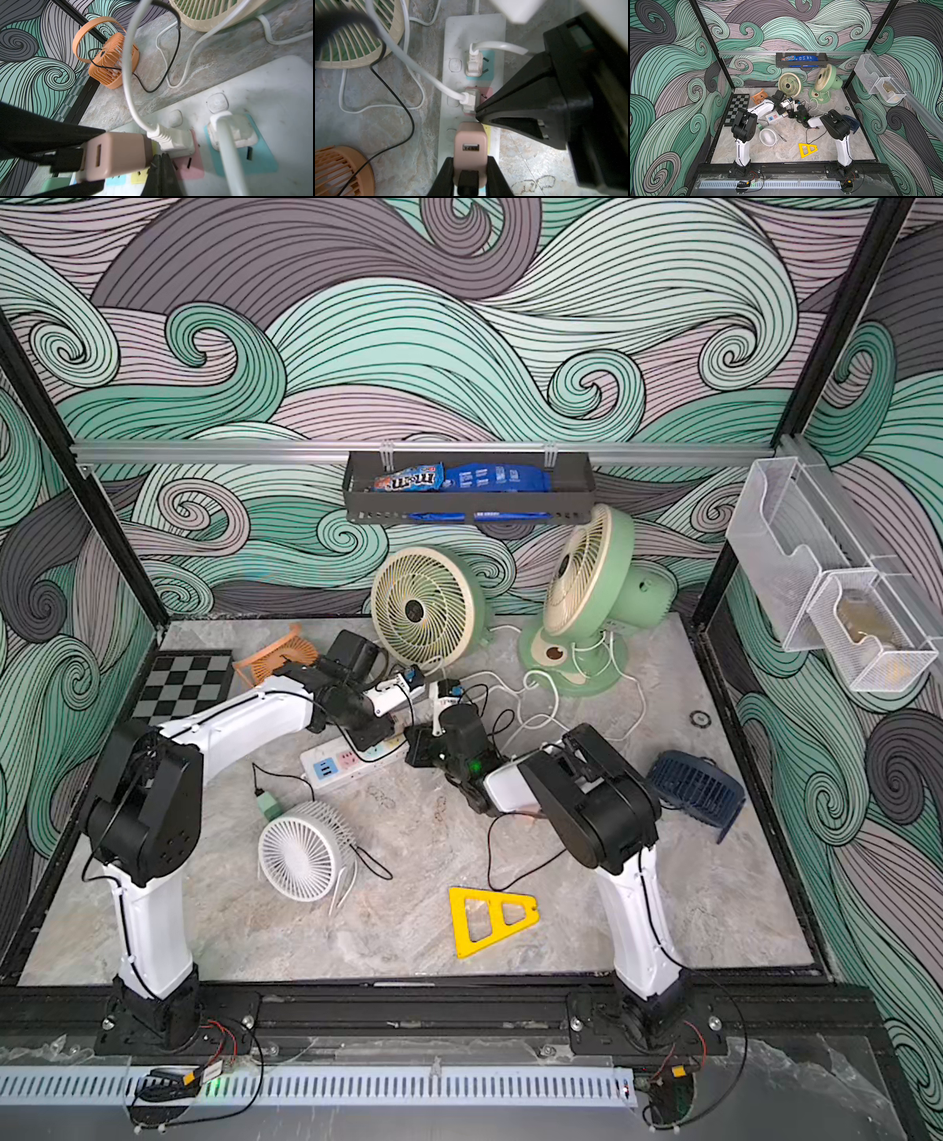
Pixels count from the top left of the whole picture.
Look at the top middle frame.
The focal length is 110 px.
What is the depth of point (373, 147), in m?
0.191
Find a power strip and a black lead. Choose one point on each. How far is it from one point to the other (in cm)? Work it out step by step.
Power strip: at (474, 29), depth ~ 13.4 cm
Black lead: at (468, 183), depth ~ 6.6 cm
Offset in the image plane ~ 12.8 cm
Depth offset = 13.4 - 6.6 = 6.8 cm
Distance = sqrt(offset in the image plane**2 + depth offset**2) = sqrt(12.8**2 + 6.8**2) = 14.5 cm
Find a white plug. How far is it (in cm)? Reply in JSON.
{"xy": [471, 100], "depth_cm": 11.5}
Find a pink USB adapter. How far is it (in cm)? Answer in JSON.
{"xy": [470, 140], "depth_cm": 8.0}
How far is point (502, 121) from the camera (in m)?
0.112
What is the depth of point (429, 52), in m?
0.174
